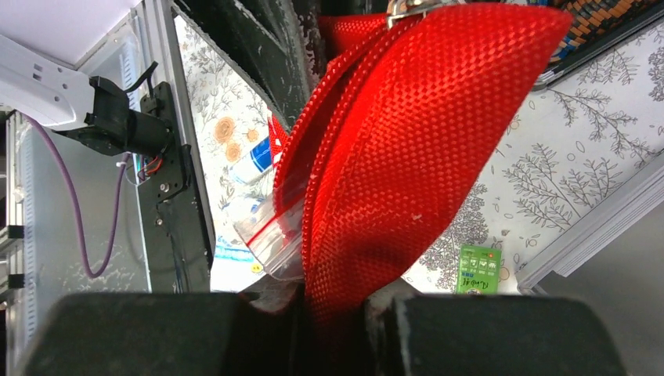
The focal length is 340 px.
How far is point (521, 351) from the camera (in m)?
0.030
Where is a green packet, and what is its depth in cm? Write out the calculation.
Position in the image: (478, 278)
Endpoints: (459, 268), (498, 272)
Span in the image = √((498 - 459)² + (272 - 268)²) = 39 px
Actual span ≈ 3.3 cm
Depth = focal length × actual span / span in the image = 340 × 3.3 / 39 = 28.8 cm
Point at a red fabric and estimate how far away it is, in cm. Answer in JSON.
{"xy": [423, 89], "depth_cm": 6.0}
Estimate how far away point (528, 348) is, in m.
0.030
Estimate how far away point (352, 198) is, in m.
0.070
